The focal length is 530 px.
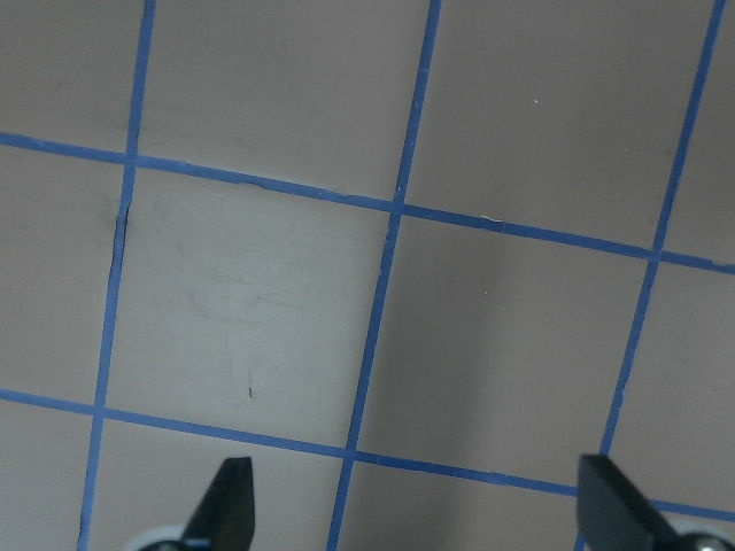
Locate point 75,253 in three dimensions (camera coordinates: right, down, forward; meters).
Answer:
(-0.269, -0.019, 0.480)

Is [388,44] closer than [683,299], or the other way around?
[388,44]

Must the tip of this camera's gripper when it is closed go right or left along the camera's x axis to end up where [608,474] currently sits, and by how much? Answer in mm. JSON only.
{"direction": "right", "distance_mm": 46}

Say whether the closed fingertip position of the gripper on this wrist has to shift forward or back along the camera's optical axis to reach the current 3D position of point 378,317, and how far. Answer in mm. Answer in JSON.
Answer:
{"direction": "forward", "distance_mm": 331}

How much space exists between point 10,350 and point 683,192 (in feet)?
2.08

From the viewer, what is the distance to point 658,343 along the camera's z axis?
49.7cm

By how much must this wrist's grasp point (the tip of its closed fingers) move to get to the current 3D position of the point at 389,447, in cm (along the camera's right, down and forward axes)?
(0.5, 10.6, 34.7)

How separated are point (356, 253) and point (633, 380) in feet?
0.94

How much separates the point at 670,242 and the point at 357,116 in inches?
12.05

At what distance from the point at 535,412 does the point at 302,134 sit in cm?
33.6

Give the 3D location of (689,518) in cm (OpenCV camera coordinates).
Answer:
(31.2, 24.0, 52.1)

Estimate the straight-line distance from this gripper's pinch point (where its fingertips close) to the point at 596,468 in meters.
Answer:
0.05

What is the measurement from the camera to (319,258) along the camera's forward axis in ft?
1.59

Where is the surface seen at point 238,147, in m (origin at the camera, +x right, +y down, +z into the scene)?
(-0.119, -0.112, 0.470)

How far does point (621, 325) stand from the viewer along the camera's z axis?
1.623ft

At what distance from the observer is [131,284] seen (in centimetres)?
48.4

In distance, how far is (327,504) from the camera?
51.4 cm

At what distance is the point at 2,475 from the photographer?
507 millimetres

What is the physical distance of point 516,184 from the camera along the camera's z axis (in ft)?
1.56

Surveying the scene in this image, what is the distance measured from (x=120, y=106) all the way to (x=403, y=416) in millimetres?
379

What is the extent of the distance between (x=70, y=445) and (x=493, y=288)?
426mm

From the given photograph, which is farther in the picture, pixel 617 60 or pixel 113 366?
pixel 113 366

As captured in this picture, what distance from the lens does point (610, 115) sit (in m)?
0.47

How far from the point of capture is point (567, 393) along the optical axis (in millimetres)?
502

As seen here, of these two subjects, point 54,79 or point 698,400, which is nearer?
point 54,79
